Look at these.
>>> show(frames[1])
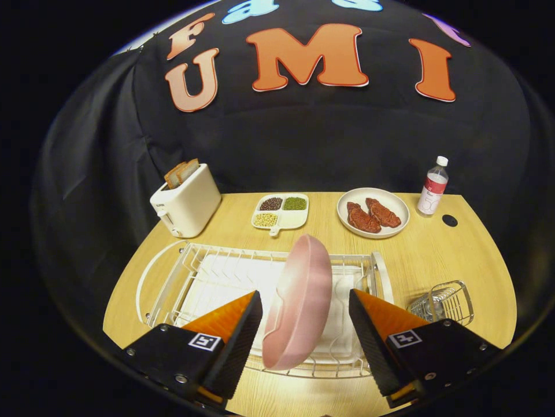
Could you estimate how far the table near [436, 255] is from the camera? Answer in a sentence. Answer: The estimated depth of the table near [436, 255] from the camera is 304 millimeters.
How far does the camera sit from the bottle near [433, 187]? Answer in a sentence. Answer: The depth of the bottle near [433, 187] is 354 millimeters.
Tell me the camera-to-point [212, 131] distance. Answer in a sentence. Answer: Point [212, 131] lies at roughly 601 millimeters from the camera.
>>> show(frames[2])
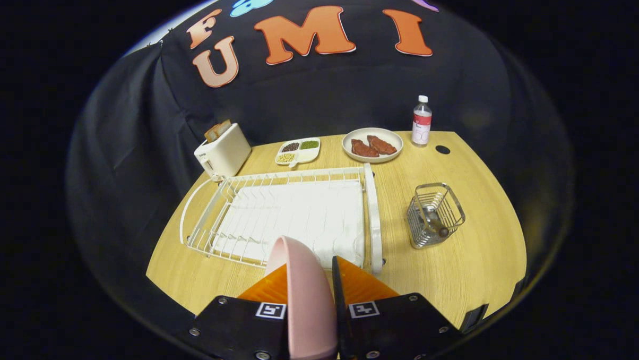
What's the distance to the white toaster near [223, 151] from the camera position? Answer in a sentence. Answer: The white toaster near [223, 151] is at a depth of 490 millimeters.
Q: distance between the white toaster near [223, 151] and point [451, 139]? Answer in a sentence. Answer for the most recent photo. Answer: Going straight from the white toaster near [223, 151] to point [451, 139] covers 819 millimeters.
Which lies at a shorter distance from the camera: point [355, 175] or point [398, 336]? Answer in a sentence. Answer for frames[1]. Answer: Between point [398, 336] and point [355, 175], the nearer to the camera turns out to be point [398, 336].
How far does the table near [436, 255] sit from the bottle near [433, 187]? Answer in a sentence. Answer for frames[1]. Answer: The bottle near [433, 187] and the table near [436, 255] are 196 millimeters apart.
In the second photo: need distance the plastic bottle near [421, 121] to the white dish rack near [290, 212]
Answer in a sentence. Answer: The distance from the plastic bottle near [421, 121] to the white dish rack near [290, 212] is 482 millimeters.
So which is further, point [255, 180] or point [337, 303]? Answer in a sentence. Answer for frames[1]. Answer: Of the two, point [255, 180] and point [337, 303], the farther is point [255, 180].
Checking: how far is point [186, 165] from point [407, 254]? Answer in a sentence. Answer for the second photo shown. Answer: Measured in 3D, the distance from point [186, 165] to point [407, 254] is 1082 millimeters.
